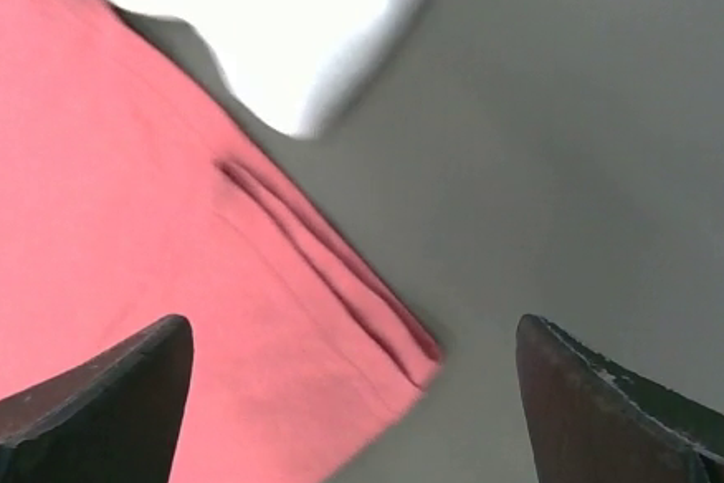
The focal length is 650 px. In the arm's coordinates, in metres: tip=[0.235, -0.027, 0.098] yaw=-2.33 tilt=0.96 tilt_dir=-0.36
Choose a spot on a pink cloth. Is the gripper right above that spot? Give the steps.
Pink cloth: at (47, 192)
Where the gripper would land: (469, 296)
Error right in the image ≈ -0.211 m
Error up in the image ≈ 0.039 m
Image right, in the arm's axes = (cos(yaw), sin(yaw)) = (cos(-2.33), sin(-2.33)) = (-0.688, -0.725)
Image up, in the arm's axes = (-sin(yaw), cos(yaw)) = (0.725, -0.688)
Move = error right × image right + error up × image up = -0.211 × (-0.688, -0.725) + 0.039 × (0.725, -0.688) = (0.173, 0.126) m
Goal = tip + move = (0.235, -0.027) + (0.173, 0.126) = (0.408, 0.099) m
Length of the move = √(0.173² + 0.126²) = 0.214 m
Lined up (within 0.02 m)? 0.214 ≥ 0.02, so no
